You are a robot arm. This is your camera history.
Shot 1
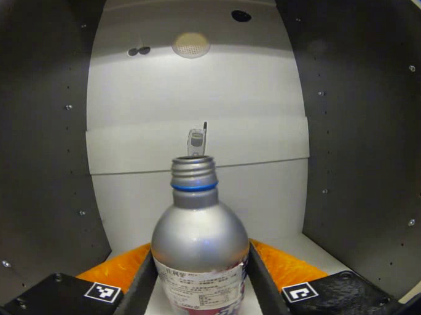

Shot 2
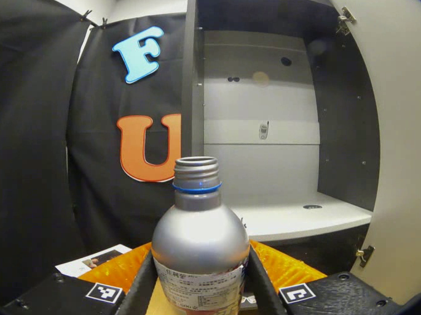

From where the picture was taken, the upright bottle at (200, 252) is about 8.2 cm away.
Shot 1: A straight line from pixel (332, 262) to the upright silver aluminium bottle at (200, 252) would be 23.3 cm long.
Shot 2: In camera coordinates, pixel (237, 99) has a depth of 52.4 cm.
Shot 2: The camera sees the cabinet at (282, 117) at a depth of 51.9 cm.
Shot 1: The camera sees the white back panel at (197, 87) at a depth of 25.6 cm.
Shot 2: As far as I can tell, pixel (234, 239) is 9.0 cm from the camera.
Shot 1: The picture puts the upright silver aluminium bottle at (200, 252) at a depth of 8.7 cm.
